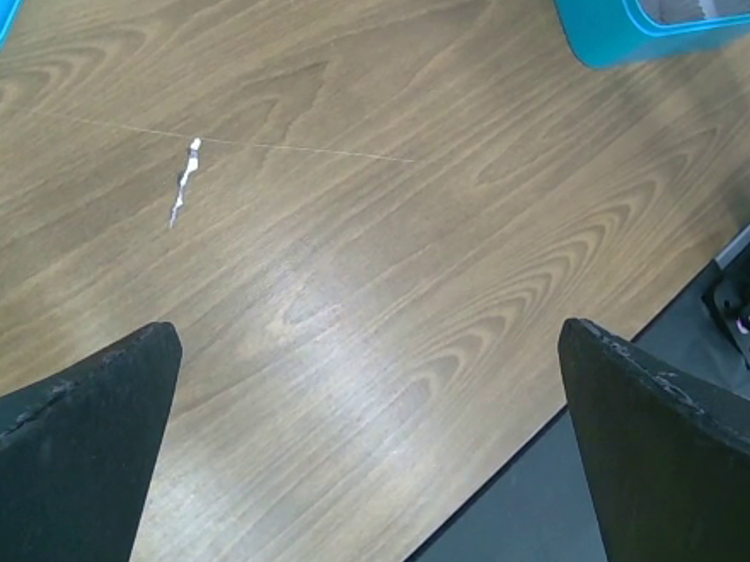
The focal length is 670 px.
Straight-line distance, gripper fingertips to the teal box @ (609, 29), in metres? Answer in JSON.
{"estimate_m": 0.370}

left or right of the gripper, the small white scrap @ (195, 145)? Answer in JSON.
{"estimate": "left"}

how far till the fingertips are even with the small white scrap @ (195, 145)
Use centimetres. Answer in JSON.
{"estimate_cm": 18.0}

